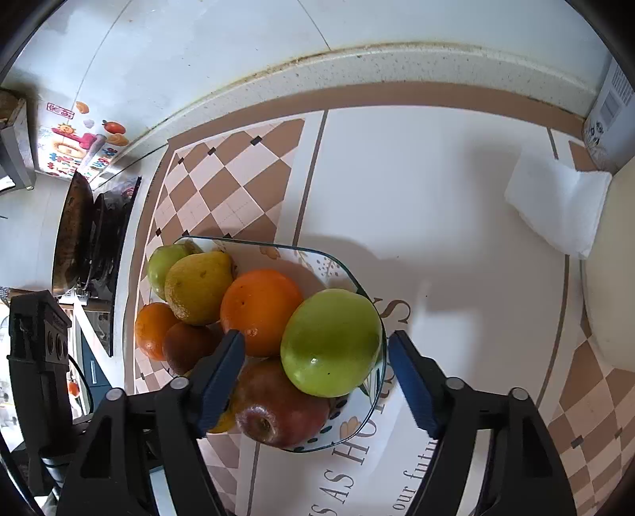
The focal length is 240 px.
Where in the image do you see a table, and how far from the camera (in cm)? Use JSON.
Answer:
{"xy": [437, 222], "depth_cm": 15.9}

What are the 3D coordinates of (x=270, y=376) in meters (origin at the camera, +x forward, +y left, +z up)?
(0.135, 0.027, -0.063)

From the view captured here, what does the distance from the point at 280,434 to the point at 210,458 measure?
21.1 centimetres

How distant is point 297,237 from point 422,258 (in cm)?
10.3

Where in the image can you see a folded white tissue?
(558, 212)

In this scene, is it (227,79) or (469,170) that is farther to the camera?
(227,79)

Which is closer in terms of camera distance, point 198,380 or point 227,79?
point 198,380

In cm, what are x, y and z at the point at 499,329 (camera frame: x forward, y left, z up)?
(13.0, -12.5, -4.1)

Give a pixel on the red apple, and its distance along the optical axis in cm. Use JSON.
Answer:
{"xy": [280, 405], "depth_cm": 12.2}

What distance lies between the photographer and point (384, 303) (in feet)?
0.55

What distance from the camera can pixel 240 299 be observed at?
0.15m

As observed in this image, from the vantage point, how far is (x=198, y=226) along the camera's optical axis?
27.0 centimetres

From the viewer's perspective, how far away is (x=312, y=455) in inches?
6.78

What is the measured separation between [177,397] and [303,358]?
60mm

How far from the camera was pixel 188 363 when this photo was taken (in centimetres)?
17.8

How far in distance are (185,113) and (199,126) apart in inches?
1.39

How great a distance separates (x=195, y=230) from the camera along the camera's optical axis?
273 mm

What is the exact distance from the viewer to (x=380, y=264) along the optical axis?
0.571ft

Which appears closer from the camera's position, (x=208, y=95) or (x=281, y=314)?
(x=281, y=314)

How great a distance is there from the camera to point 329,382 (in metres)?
0.11
